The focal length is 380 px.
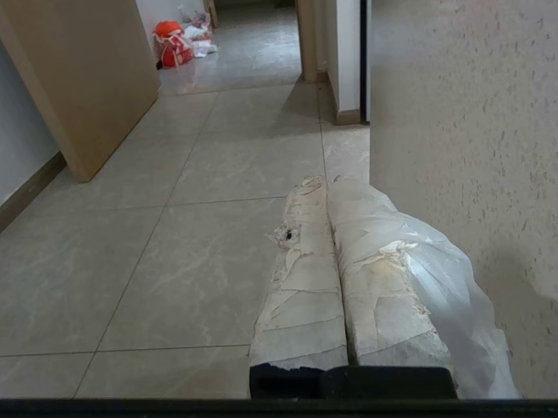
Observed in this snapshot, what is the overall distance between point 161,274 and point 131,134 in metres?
1.14

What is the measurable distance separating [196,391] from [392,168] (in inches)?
27.09

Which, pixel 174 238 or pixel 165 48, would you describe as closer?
pixel 174 238

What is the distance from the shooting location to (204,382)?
0.85 metres

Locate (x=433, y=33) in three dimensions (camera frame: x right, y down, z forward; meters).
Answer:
(0.104, -0.118, 0.247)

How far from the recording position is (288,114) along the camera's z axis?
78.88 inches

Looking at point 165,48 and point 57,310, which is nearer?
point 57,310

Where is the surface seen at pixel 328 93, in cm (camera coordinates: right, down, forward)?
(28.9, -67.1, 217.5)

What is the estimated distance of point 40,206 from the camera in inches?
61.05

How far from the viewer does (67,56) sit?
1.56 metres

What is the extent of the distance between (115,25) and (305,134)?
1.15m

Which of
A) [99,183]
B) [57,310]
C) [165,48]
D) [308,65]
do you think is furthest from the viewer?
[165,48]

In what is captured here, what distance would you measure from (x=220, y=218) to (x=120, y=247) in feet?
1.11

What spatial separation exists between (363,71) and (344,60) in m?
0.10

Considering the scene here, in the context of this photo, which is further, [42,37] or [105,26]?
[105,26]

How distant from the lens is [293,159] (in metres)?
1.61

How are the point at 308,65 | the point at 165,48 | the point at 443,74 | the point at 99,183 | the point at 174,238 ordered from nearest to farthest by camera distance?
the point at 443,74
the point at 174,238
the point at 99,183
the point at 308,65
the point at 165,48

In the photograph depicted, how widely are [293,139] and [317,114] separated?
0.967ft

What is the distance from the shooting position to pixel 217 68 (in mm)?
2838

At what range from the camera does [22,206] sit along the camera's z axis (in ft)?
5.06

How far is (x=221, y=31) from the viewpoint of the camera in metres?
3.93

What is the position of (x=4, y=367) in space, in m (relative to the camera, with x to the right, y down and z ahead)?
(-0.677, 0.392, 0.953)

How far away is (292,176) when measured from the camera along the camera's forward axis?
4.907 feet
